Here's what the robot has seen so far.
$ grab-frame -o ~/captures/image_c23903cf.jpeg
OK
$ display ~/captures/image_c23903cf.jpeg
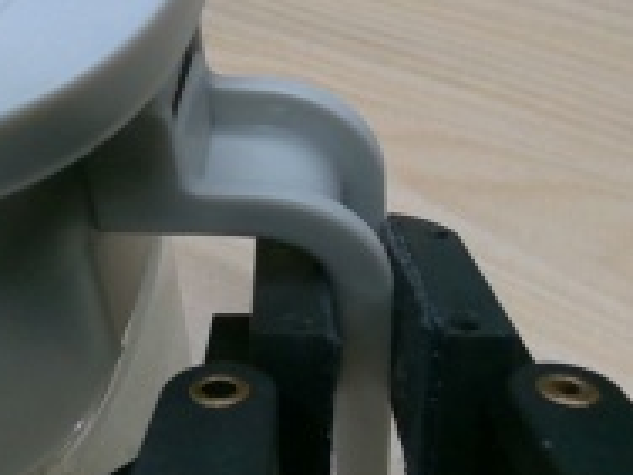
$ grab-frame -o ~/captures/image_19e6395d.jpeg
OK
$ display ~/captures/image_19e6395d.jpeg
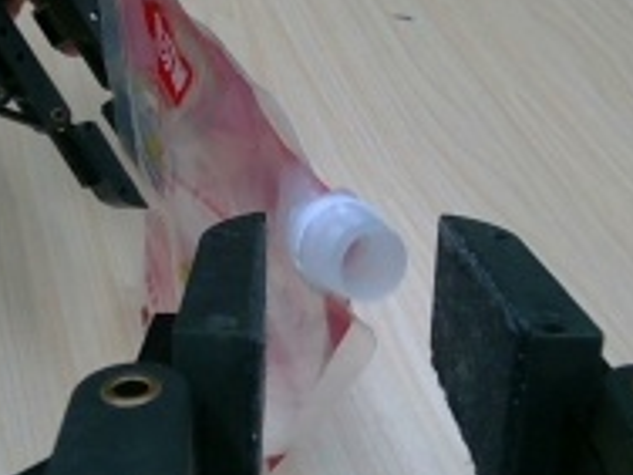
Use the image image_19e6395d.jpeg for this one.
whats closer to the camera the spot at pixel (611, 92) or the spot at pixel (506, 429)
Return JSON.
{"estimate": "spot at pixel (506, 429)"}
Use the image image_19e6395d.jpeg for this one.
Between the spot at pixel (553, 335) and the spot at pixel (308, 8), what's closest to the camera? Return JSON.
{"estimate": "spot at pixel (553, 335)"}
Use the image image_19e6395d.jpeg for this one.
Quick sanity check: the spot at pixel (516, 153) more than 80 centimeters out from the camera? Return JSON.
{"estimate": false}
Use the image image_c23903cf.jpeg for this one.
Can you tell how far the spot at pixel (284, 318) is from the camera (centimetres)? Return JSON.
{"estimate_cm": 8.0}
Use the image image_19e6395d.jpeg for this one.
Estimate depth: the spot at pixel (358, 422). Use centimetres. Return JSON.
{"estimate_cm": 33.3}
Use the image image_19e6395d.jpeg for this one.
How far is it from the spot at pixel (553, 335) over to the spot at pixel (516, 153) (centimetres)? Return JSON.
{"estimate_cm": 40.0}
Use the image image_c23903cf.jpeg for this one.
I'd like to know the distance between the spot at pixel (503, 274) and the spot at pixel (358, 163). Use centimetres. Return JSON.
{"estimate_cm": 10.0}
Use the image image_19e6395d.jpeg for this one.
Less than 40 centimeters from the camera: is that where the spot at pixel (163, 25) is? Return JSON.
{"estimate": true}
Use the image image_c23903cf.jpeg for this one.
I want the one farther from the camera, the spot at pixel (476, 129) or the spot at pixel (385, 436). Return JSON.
{"estimate": "spot at pixel (476, 129)"}
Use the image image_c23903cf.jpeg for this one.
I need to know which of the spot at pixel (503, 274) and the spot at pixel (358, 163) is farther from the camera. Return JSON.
{"estimate": "spot at pixel (503, 274)"}
